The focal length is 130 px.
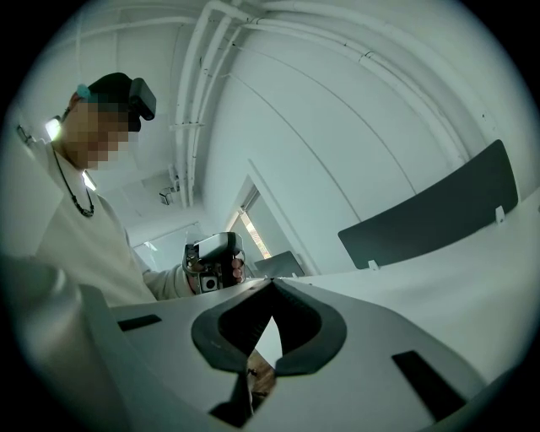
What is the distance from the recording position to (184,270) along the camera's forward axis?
0.232 m

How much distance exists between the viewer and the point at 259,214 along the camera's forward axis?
158.1 cm

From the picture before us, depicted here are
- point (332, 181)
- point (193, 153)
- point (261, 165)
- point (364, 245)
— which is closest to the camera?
point (364, 245)

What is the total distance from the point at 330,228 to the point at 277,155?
0.611m

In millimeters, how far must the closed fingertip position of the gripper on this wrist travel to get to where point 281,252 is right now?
1410

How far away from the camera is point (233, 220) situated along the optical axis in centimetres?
205.8

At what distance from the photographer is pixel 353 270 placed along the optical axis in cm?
67.8

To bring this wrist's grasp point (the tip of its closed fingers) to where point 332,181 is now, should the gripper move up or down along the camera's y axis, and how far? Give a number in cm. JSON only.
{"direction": "up", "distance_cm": 24.0}

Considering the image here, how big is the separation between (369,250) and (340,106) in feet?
2.293

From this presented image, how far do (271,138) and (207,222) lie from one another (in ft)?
7.807

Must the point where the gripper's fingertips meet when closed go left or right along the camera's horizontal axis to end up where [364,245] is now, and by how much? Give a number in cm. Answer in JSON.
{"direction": "right", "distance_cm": 43.0}

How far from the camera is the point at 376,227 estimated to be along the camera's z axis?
437 mm

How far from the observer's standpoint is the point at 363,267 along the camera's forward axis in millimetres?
531

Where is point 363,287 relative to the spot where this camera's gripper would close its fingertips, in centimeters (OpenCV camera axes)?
(40.9, 25.8, 33.7)

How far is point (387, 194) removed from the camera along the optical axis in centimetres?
45.2

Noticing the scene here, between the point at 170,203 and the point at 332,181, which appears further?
the point at 170,203

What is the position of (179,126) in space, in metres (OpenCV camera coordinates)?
(-1.109, -1.089, 1.144)

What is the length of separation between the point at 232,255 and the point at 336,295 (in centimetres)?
18.7

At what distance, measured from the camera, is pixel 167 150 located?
184.1 cm

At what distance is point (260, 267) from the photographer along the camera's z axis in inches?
55.99

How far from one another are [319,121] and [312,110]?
85mm

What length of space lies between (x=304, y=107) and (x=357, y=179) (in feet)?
1.655

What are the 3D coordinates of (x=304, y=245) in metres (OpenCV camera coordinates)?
(0.248, 0.218, 0.934)

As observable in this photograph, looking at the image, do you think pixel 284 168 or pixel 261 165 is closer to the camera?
pixel 284 168

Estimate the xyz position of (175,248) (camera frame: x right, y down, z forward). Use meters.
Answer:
(-1.872, 0.632, 2.120)

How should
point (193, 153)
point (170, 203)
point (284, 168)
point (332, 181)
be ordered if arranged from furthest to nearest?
point (170, 203) > point (193, 153) > point (284, 168) > point (332, 181)

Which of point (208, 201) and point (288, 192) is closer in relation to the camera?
point (288, 192)
